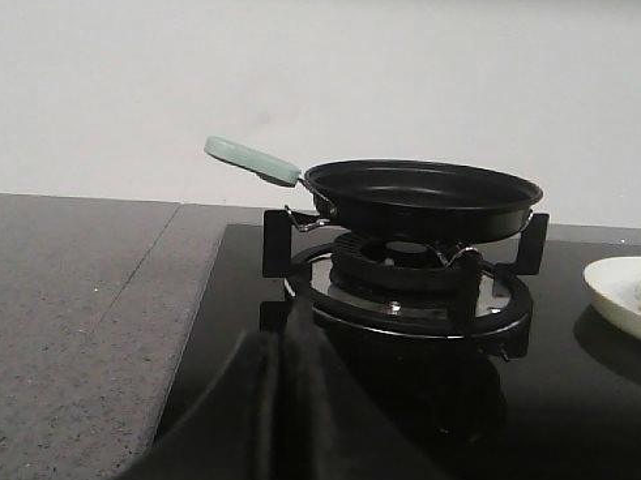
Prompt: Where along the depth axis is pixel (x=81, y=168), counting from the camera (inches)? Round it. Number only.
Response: 29

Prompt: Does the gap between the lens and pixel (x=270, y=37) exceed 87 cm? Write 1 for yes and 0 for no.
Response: 0

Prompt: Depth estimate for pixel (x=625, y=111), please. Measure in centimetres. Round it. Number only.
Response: 74

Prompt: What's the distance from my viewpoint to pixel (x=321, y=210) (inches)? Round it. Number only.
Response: 17

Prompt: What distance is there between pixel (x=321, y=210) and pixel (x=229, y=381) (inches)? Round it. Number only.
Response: 13

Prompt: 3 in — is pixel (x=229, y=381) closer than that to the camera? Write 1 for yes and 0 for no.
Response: 0

